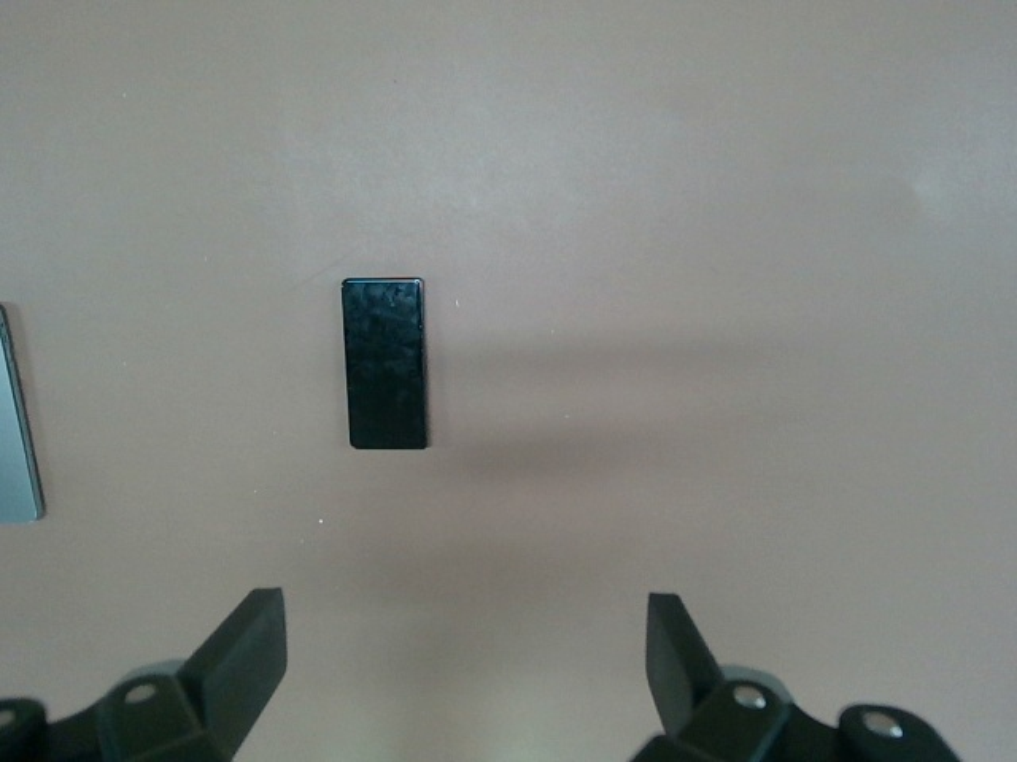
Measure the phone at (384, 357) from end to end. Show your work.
Physical size ≈ 15.6 cm
Edges: (382, 279), (387, 448)
Size in pixels = sqrt((387 - 382)^2 + (448 - 279)^2) = 169 px
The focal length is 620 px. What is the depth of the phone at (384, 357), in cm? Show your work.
Distance from the camera = focal length * physical size / size in pixels = 620 * 15.6 / 169 = 57.2 cm
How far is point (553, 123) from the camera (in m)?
0.52
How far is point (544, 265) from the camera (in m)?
0.55
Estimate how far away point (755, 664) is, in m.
0.62
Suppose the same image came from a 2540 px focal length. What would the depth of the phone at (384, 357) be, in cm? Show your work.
Distance from the camera = focal length * physical size / size in pixels = 2540 * 15.6 / 169 = 234.5 cm
